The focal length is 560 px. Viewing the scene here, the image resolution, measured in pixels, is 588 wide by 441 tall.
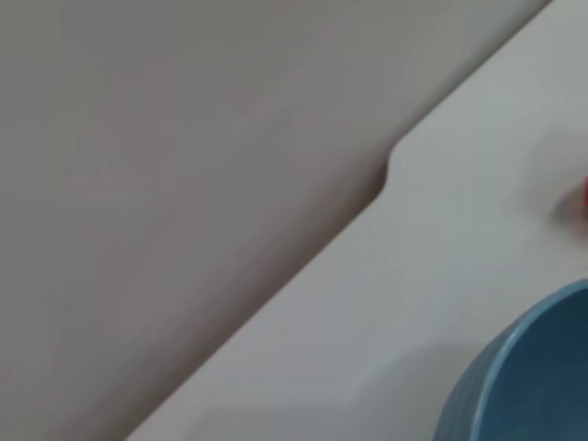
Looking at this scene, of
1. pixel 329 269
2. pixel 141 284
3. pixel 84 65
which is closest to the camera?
pixel 84 65

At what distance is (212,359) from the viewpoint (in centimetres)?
36.7

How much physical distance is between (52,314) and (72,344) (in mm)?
29

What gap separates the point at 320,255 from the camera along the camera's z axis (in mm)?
409

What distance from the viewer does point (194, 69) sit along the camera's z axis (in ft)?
0.92

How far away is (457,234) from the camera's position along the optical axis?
15.90 inches

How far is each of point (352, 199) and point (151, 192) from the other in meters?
0.21

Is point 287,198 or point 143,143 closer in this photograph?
point 143,143

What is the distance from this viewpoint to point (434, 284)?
1.246 ft

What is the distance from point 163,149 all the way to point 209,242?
85 millimetres

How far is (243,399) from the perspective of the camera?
345 millimetres

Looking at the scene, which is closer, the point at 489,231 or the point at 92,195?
the point at 92,195

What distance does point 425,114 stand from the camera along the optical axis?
1.655 ft

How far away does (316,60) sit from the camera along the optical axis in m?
0.35

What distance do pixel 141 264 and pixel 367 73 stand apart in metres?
0.21

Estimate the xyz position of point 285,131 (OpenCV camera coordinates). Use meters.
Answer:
(-0.002, -0.059, 0.363)

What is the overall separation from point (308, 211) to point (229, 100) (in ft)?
0.47

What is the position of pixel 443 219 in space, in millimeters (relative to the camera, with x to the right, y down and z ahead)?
(115, -3, 415)

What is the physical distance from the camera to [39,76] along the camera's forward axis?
8.81 inches

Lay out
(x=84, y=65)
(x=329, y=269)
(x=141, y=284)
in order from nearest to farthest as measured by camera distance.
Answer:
(x=84, y=65), (x=141, y=284), (x=329, y=269)

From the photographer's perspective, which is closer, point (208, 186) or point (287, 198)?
point (208, 186)

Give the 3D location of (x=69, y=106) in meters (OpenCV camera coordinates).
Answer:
(-0.092, -0.050, 0.239)

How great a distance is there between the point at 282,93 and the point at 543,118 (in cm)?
25.2
